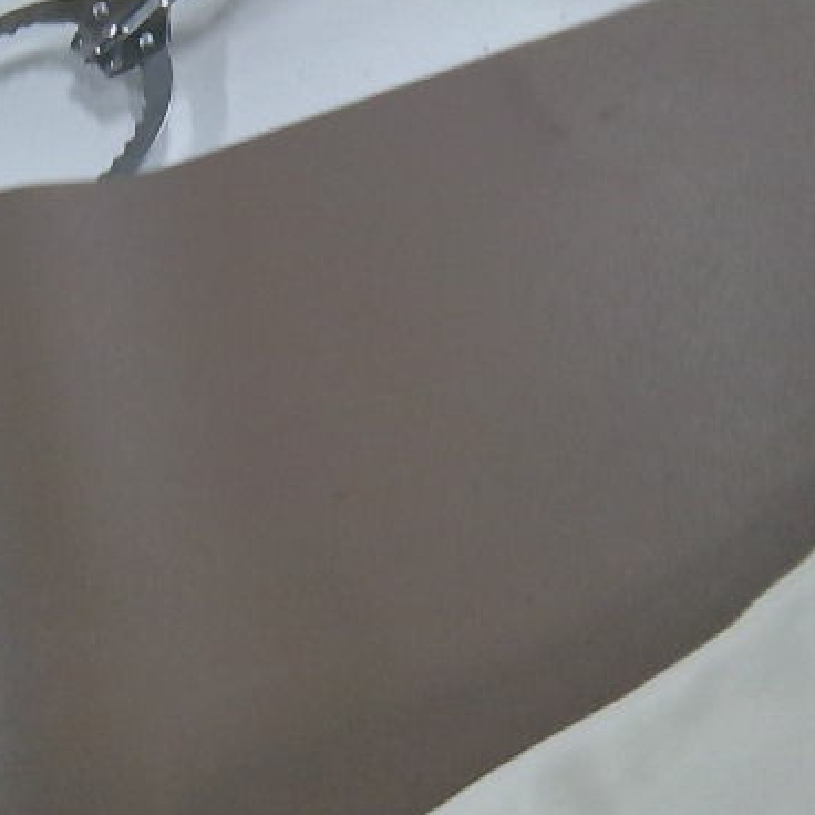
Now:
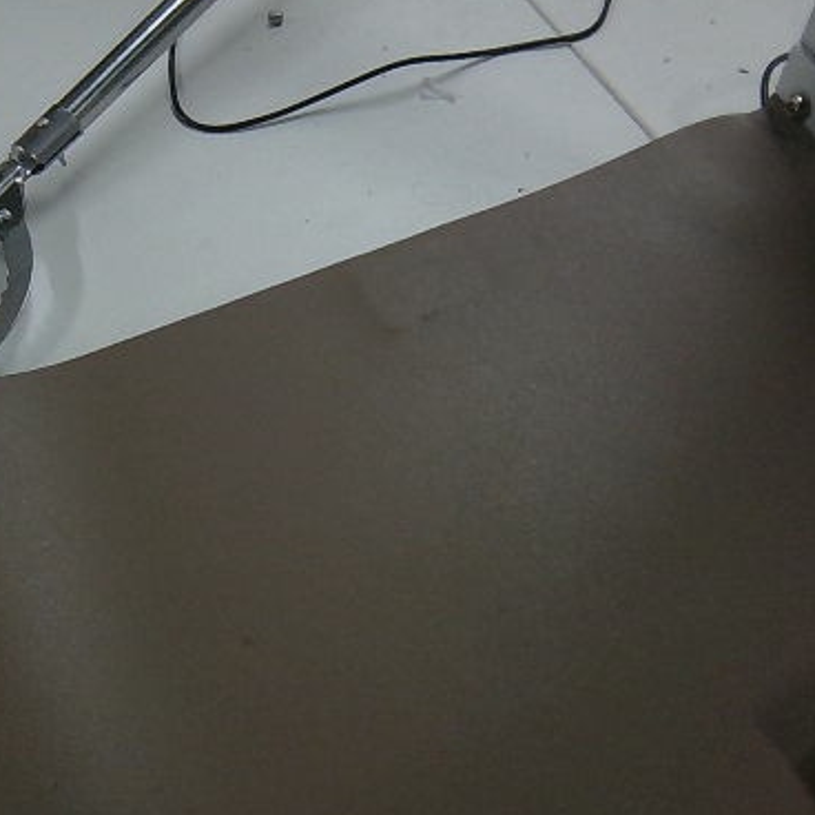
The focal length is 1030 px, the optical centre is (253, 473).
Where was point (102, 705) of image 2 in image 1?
[164, 547]
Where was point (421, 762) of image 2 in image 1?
[538, 647]
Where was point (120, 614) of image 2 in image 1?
[196, 448]
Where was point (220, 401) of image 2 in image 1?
[339, 213]
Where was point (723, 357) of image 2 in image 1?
out of view
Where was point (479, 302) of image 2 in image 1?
[677, 97]
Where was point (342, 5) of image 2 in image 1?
out of view
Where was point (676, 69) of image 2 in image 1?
out of view
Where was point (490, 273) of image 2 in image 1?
[696, 62]
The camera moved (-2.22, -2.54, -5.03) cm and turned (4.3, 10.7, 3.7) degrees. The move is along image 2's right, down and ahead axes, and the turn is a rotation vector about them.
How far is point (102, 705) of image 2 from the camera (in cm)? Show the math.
Match in image 1: (164, 547)
Lens distortion: small
With the camera's turn undone = (164, 547) rotated by (-4.3, -10.7, -3.7) degrees = (-29, 642)
Parallax in x = -29 − 102 = -131 px
Pixels from centre = -29 − 253 = -282 px
Depth = (focal length × move right − pixels from centre × move ahead) ÷ parallax = (1030 × (-2.22) − (-282) × (-5.03)) ÷ (-131) = (-2286.6 − 1418.46) ÷ (-131) = -3705.06 ÷ (-131) = 28.3 cm
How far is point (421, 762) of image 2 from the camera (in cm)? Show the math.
Match in image 1: (538, 647)
Lens distortion: small
With the camera's turn undone = (538, 647) rotated by (-4.3, -10.7, -3.7) degrees = (354, 708)
Parallax in x = 354 − 421 = -67 px
Pixels from centre = 354 − 253 = 101 px
Depth = (focal length × move right − pixels from centre × move ahead) ÷ parallax = (1030 × (-2.22) − 101 × (-5.03)) ÷ (-67) = (-2286.6 − (-508.03)) ÷ (-67) = -1778.57 ÷ (-67) = 26.5 cm
